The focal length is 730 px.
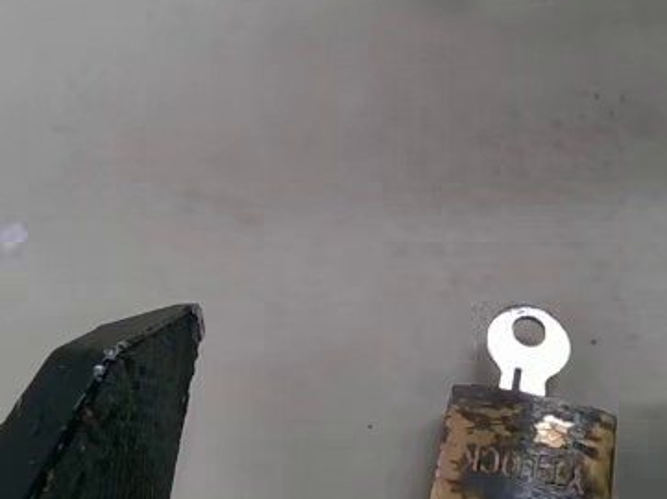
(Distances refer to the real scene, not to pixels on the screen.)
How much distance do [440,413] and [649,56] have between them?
8.5cm

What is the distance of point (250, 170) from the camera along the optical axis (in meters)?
0.144

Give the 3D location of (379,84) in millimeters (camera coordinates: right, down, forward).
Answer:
(10, -34, 150)

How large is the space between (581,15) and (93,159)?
4.10 inches

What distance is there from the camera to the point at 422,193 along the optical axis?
0.444ft

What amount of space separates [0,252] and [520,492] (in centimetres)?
10.4

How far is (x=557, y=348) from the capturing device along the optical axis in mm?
108

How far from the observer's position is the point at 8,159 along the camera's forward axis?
6.01 inches

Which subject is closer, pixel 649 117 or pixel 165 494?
pixel 165 494

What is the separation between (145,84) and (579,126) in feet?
0.297

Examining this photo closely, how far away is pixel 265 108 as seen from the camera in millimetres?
151

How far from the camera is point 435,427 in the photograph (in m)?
0.111

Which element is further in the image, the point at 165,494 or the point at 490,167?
the point at 490,167

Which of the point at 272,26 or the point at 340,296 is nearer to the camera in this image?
the point at 340,296

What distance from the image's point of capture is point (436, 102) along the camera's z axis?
146 mm

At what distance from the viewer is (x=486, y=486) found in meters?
0.094

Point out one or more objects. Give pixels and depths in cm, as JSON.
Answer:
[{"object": "small yellow brass padlock", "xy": [518, 494], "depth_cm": 9.2}]

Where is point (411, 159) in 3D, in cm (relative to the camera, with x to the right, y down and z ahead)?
(1.5, -1.7, 14.0)
